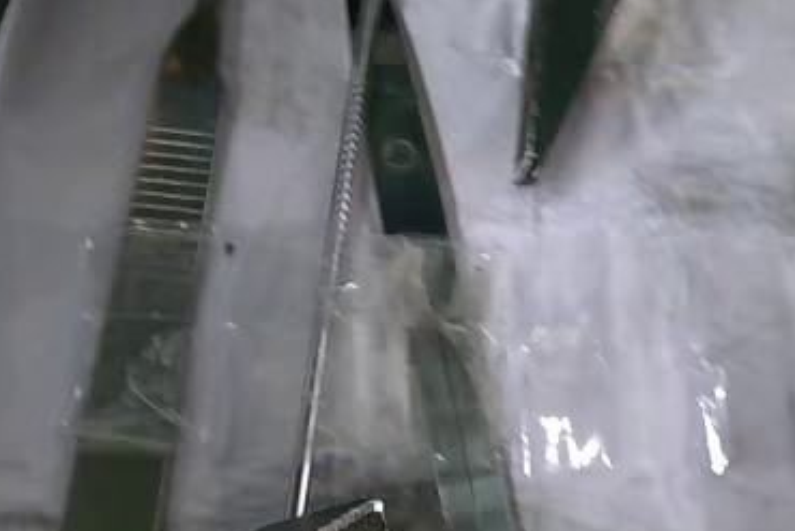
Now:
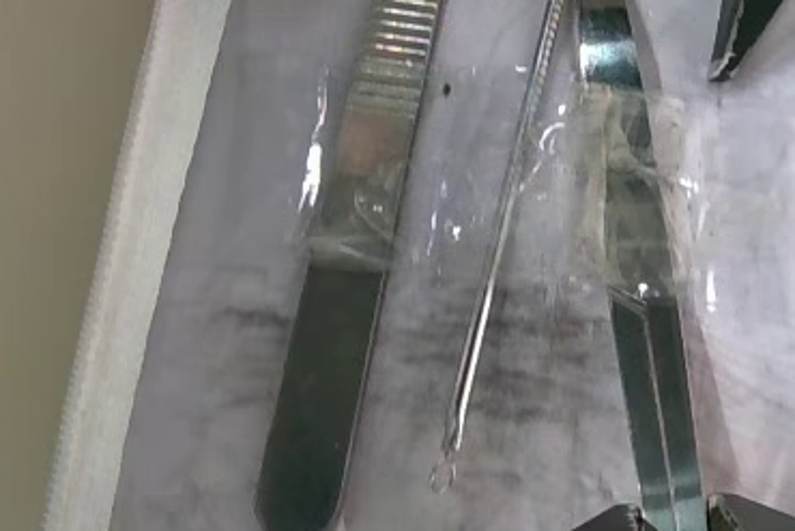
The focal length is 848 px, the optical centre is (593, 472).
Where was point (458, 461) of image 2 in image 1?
out of view
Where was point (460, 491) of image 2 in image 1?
out of view
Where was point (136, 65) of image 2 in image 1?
out of view
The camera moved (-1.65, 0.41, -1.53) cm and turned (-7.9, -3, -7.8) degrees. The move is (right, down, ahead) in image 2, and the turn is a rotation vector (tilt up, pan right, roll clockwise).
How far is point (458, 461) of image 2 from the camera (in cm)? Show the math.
Same point in image 1: out of view, so can't triangulate
Depth by eye: about 11.2 cm
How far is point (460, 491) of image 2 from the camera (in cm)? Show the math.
Same point in image 1: out of view, so can't triangulate
Depth by eye: about 11.1 cm
